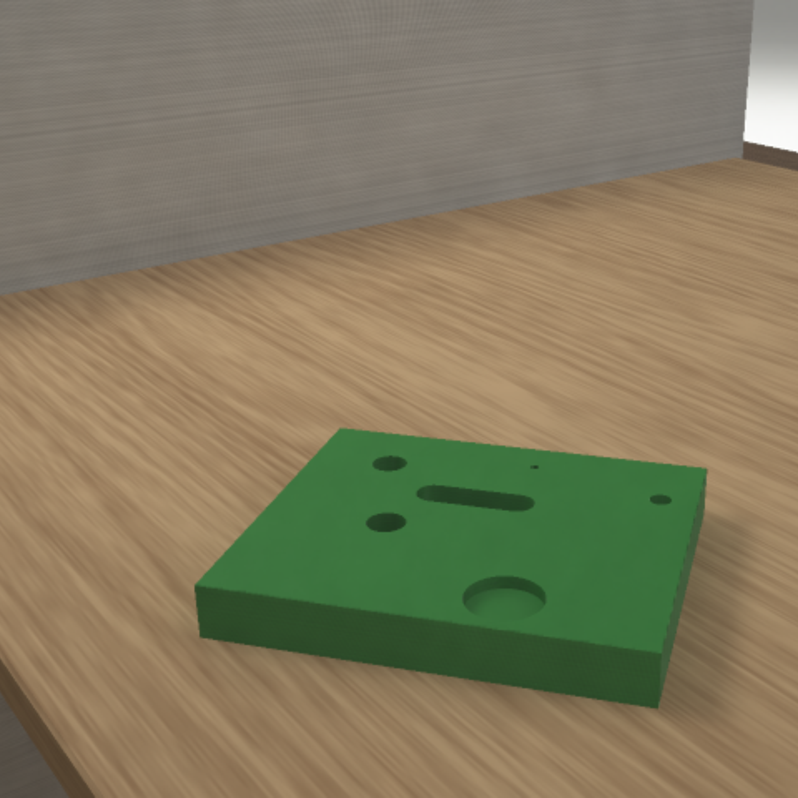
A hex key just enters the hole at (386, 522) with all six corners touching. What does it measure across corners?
2.0 cm

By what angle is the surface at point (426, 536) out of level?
0 degrees

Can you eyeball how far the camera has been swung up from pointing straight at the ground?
67 degrees

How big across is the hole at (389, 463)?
1.9 cm

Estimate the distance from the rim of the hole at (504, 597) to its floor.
0.7 cm

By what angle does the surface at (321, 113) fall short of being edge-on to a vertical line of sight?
0 degrees

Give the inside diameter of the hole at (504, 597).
3.7 cm

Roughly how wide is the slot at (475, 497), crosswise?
1.8 cm

